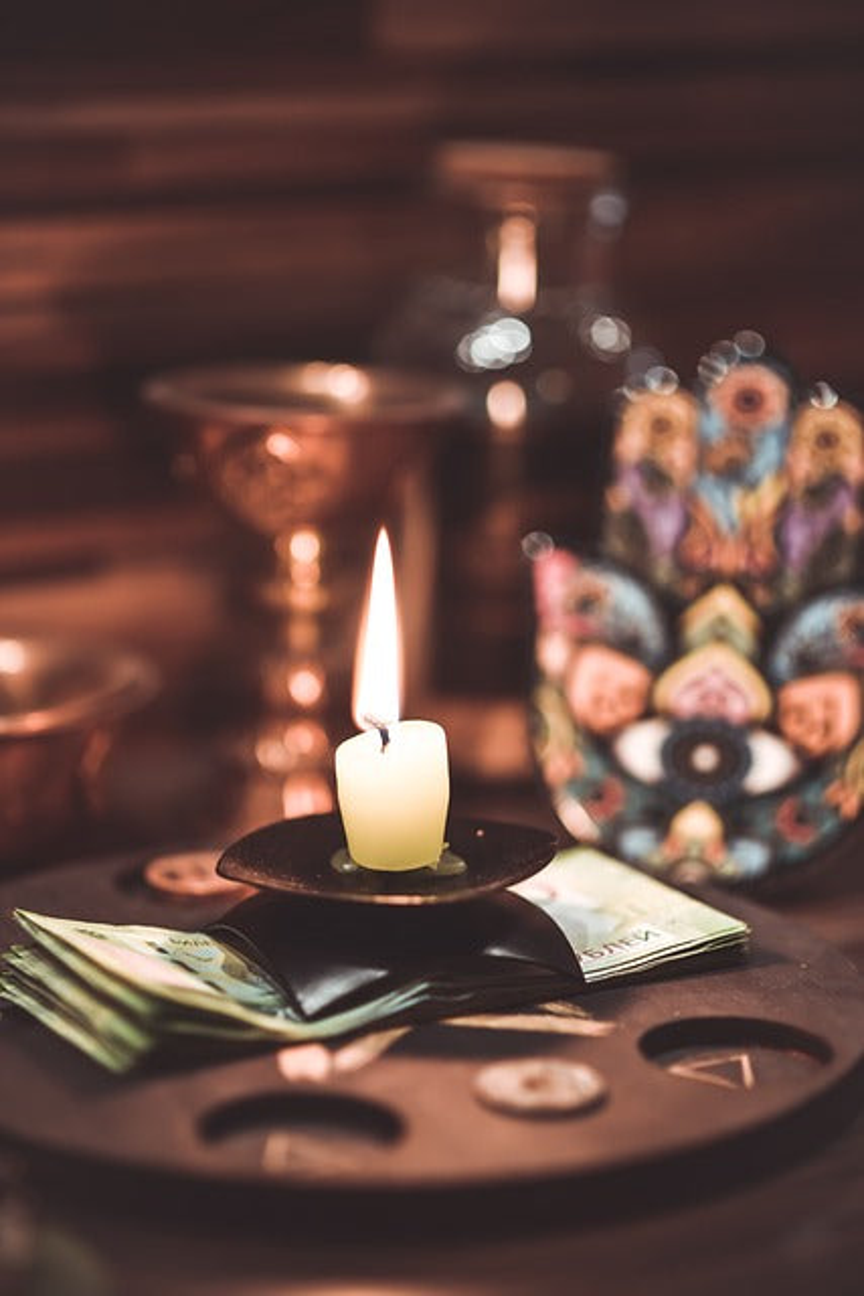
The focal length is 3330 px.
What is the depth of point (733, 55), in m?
1.018
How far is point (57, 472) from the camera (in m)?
0.922
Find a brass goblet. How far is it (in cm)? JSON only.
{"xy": [314, 529], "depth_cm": 87.1}
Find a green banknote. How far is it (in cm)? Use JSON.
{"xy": [626, 916], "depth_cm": 69.8}
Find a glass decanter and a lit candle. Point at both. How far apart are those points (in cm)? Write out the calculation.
Glass decanter: pixel (516, 385), depth ≈ 90.4 cm
Lit candle: pixel (389, 750), depth ≈ 65.3 cm
Difference across the image ≈ 9.6 cm
Depth difference = 90.4 - 65.3 = 25.1 cm
Distance = sqrt(difference across the image^2 + depth difference^2) = sqrt(9.6^2 + 25.1^2) = 26.9 cm
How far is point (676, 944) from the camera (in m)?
0.682
